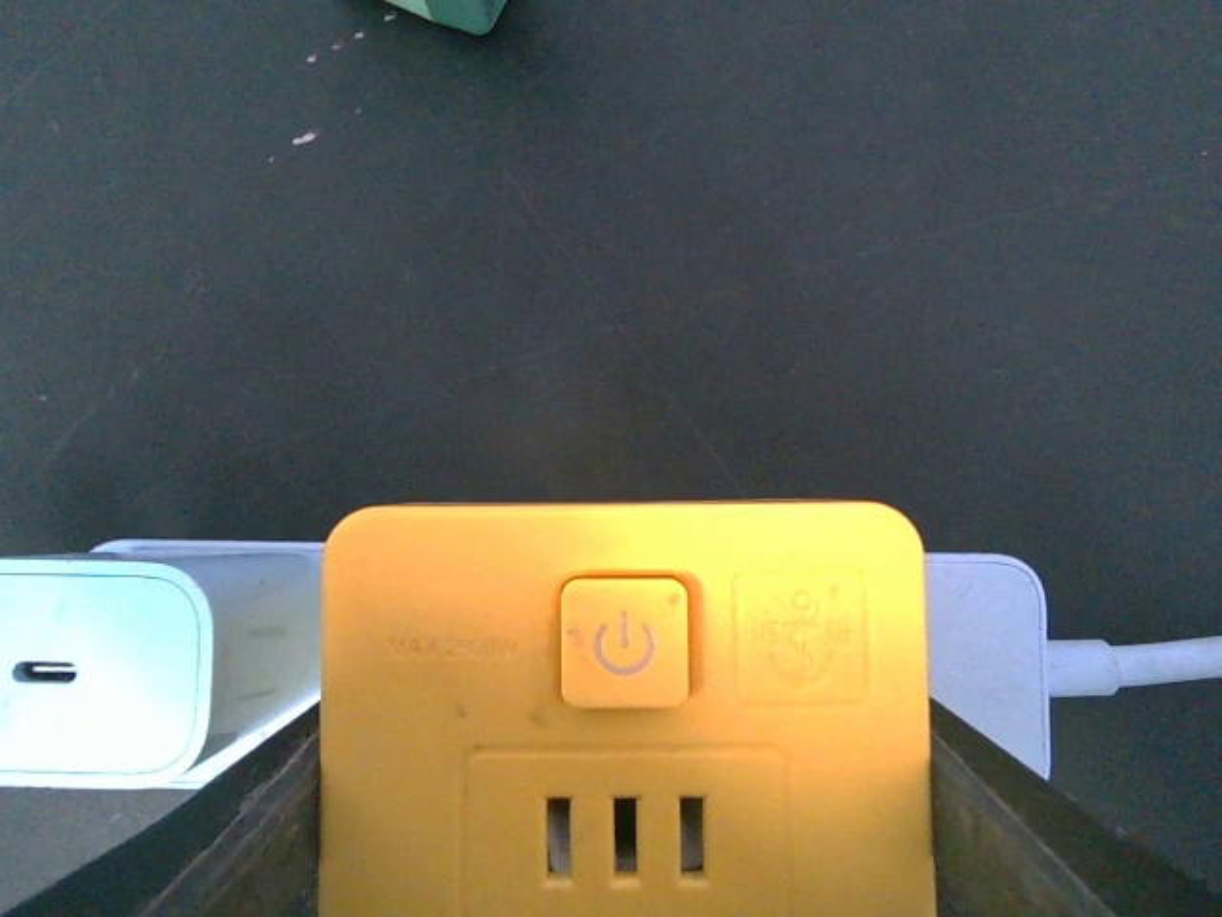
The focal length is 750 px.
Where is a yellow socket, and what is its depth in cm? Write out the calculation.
Pixel: (621, 707)
Opposite edges: (323, 709), (927, 709)
Apparent size = 927 - 323 = 604 px
True size ≈ 5.8 cm
Depth = focal length · true size / apparent size = 750 · 5.8 / 604 = 7.2 cm
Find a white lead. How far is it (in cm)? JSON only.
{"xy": [1146, 665], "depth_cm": 15.1}
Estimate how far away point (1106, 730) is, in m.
0.150
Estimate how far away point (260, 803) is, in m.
0.064
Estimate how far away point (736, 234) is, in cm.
16.7
